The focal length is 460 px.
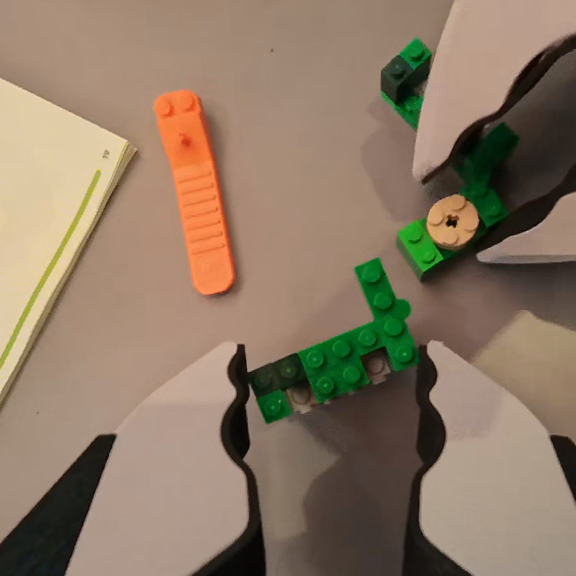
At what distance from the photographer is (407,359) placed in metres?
0.12

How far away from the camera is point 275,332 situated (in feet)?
0.55

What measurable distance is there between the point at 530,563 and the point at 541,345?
0.11 m

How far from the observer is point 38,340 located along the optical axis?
0.19 metres

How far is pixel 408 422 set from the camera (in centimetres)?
15.2

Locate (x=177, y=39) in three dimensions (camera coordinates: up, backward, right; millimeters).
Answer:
(90, -203, -39)

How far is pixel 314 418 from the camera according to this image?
158 mm

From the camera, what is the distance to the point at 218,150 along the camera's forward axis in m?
0.19

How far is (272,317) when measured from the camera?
0.17 metres

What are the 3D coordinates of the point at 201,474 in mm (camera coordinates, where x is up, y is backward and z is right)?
(-34, -79, -15)

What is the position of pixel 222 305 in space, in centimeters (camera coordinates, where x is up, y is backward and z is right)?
(-0.9, -17.5, -2.3)

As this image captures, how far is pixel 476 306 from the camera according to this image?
0.16 metres

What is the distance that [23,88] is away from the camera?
0.693 ft
